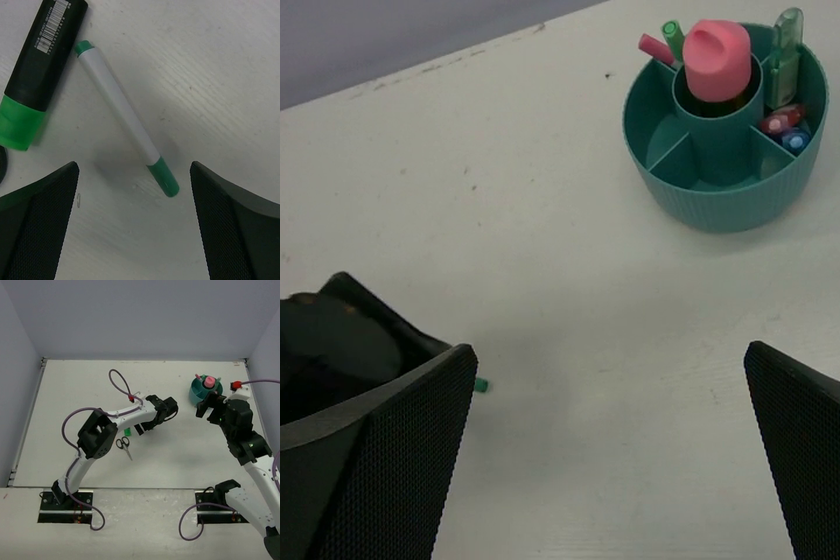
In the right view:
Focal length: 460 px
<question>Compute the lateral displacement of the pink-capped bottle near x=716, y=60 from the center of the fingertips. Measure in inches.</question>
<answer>It's 2.5in right.</answer>
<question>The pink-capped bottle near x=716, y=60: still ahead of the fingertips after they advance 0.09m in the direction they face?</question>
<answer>yes</answer>
